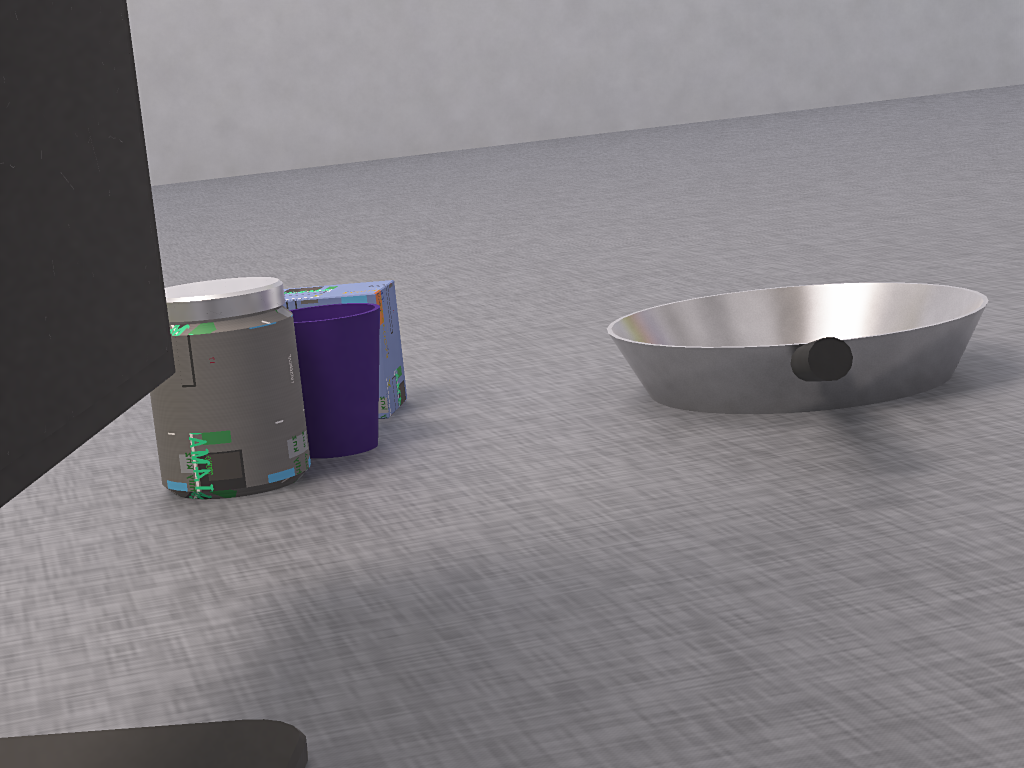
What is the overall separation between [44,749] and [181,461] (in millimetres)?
409

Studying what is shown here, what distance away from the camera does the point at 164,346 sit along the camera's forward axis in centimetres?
82.9

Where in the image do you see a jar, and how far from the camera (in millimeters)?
(230, 392), 1054 millimeters

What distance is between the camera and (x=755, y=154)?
3.221 metres

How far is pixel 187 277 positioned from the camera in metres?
2.216

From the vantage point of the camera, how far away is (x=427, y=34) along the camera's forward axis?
417.1cm

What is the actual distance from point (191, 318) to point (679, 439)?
0.929ft

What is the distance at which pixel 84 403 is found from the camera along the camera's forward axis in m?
0.707

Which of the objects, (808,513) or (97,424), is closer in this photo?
(97,424)

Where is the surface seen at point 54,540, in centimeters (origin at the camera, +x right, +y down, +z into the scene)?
(-24.0, 8.2, 101.2)

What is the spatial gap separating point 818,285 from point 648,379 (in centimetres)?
20.0

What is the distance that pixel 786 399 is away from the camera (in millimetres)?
1138

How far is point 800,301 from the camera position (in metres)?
1.337

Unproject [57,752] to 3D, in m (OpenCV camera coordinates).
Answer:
(-0.156, 0.127, 0.663)

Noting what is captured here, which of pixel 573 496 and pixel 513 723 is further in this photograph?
pixel 573 496

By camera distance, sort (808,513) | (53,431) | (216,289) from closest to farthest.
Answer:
(53,431) < (808,513) < (216,289)

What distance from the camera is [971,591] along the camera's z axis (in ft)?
2.530

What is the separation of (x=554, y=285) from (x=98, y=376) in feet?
3.664
